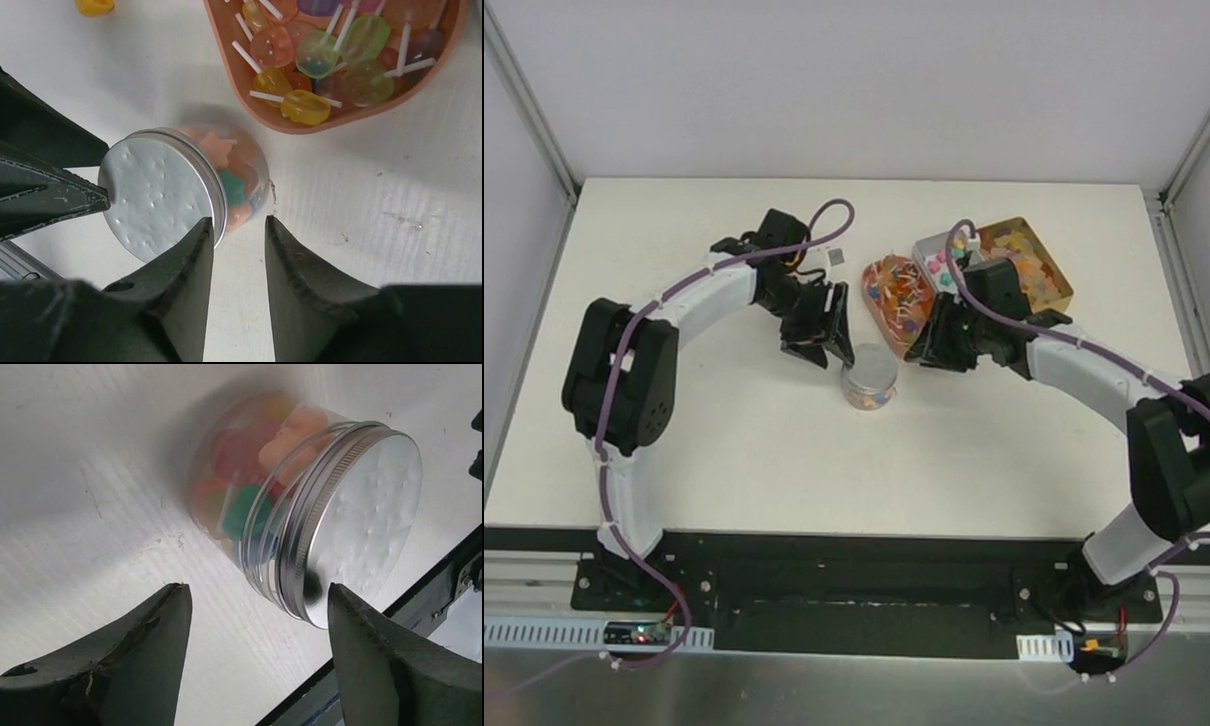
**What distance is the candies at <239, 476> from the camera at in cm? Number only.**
16.0

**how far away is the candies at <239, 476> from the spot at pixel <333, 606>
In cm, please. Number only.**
6.2

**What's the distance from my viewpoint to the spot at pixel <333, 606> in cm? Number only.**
13.1

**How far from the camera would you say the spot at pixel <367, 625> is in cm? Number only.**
9.8

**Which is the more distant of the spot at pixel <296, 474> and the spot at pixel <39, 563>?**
spot at pixel <39, 563>

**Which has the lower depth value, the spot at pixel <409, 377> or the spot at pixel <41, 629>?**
spot at pixel <41, 629>

